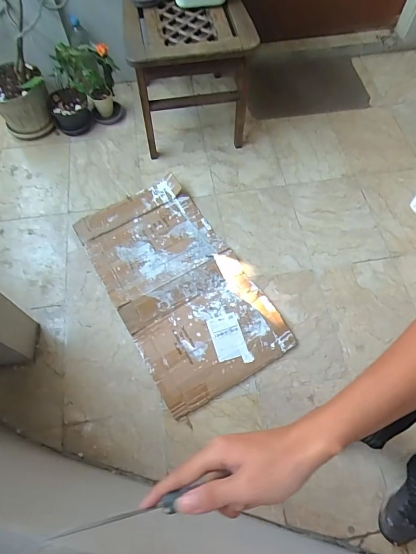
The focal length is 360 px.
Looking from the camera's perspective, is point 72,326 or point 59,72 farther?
point 59,72

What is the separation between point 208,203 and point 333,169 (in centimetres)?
57.2

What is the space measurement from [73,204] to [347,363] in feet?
3.88

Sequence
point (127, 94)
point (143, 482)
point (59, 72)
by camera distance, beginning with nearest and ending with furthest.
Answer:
point (143, 482)
point (59, 72)
point (127, 94)

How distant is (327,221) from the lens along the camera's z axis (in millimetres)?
1460

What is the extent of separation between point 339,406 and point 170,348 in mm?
914

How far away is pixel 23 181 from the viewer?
1.51 metres

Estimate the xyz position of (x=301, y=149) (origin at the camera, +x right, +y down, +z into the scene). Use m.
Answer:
(0.420, -0.573, 1.616)

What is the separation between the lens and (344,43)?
73.64 inches

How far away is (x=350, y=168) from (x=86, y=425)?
144.2 cm

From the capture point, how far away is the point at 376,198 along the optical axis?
1488mm

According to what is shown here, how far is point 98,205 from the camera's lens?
1.46 meters

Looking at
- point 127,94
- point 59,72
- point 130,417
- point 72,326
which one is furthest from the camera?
point 127,94

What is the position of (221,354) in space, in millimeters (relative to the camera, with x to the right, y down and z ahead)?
(43, 251, 1179)

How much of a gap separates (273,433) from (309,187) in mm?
1362

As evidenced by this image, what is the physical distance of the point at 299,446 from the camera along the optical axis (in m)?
0.30

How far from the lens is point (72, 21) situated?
4.869 feet

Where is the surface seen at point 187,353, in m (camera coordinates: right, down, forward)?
(-0.066, 0.248, 1.179)

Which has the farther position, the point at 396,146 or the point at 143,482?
the point at 396,146

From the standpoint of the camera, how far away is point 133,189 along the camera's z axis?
1.49 metres

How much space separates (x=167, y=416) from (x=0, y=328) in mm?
545

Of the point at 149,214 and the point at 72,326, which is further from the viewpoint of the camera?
the point at 149,214

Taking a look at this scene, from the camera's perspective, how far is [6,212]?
1.45m
